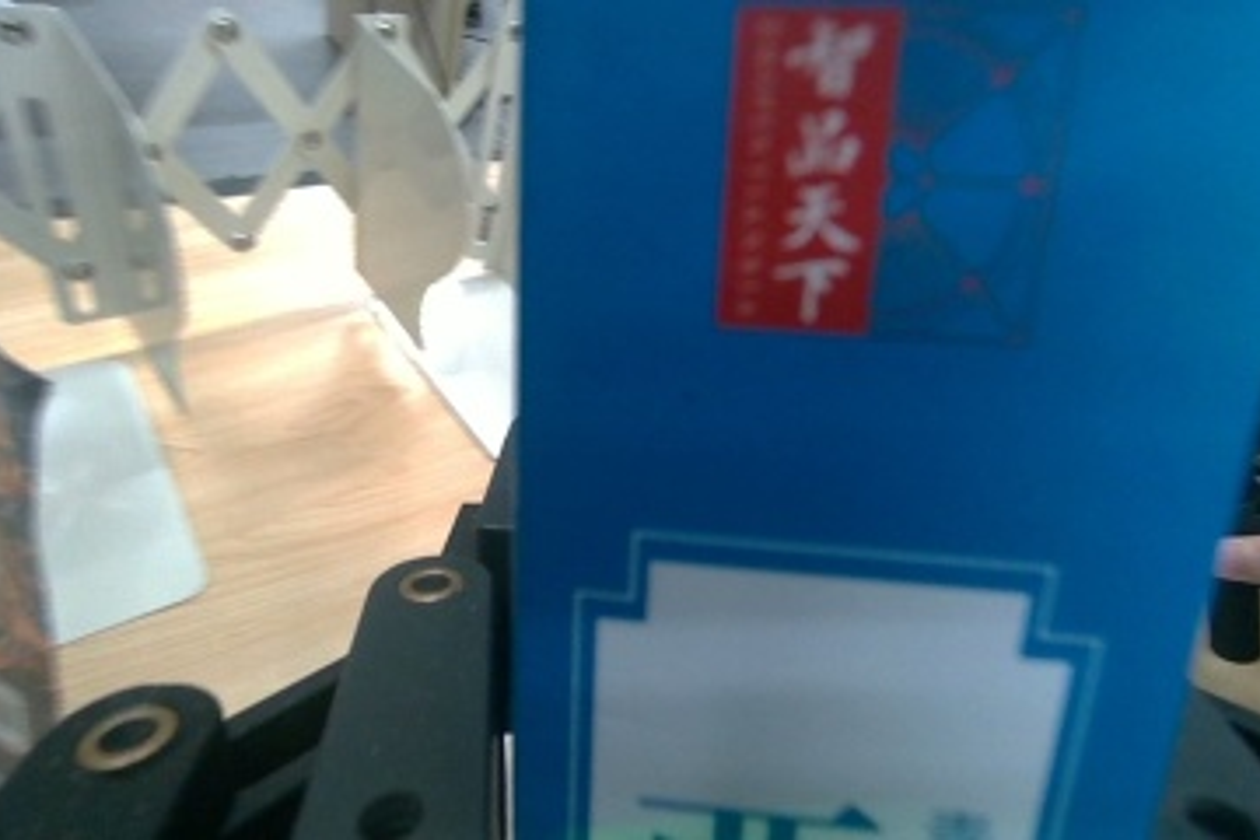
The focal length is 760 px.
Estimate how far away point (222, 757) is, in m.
0.066
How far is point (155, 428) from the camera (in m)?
0.332
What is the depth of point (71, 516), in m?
0.295
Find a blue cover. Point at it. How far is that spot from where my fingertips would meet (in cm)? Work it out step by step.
Where the fingertips would meet: pixel (678, 470), depth ≈ 11.4 cm
Blue cover: pixel (943, 474), depth ≈ 4.6 cm
Ahead = object depth − fingertip depth = 4.6 − 11.4 = -6.8 cm
Right of the fingertips ≈ 1.0 cm
Down from the fingertips ≈ -0.4 cm
Total distance = √(ahead² + right² + down²) = √((-6.8)² + 1.0² + (-0.4)²) = 6.9 cm
